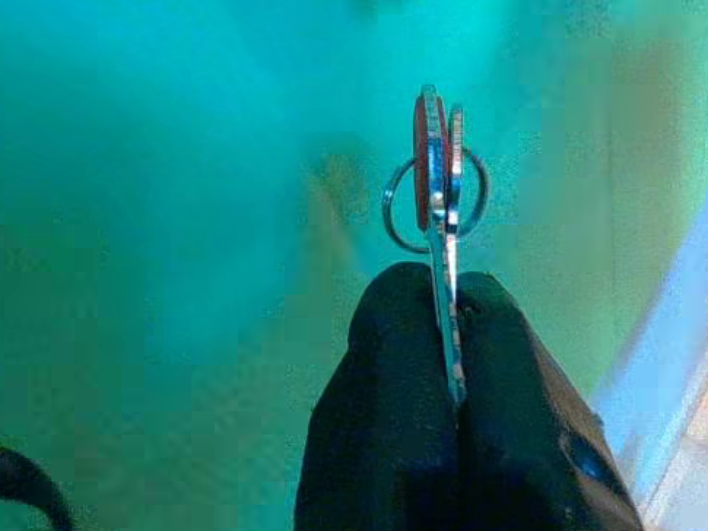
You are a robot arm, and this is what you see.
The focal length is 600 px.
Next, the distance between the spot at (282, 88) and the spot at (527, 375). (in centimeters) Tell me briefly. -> The distance from the spot at (282, 88) to the spot at (527, 375) is 6 centimeters.
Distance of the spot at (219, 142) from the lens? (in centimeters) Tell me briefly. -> The spot at (219, 142) lies at roughly 9 centimeters from the camera.
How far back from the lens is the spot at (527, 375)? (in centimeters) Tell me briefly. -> The z-distance from the camera to the spot at (527, 375) is 7 centimeters.
